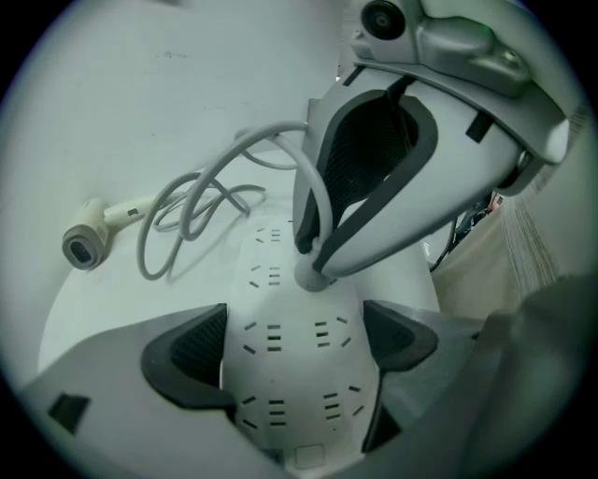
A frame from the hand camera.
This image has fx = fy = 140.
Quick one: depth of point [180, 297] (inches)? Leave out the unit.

4.1

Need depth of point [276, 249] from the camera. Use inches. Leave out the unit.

4.5

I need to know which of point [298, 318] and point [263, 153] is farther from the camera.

point [263, 153]

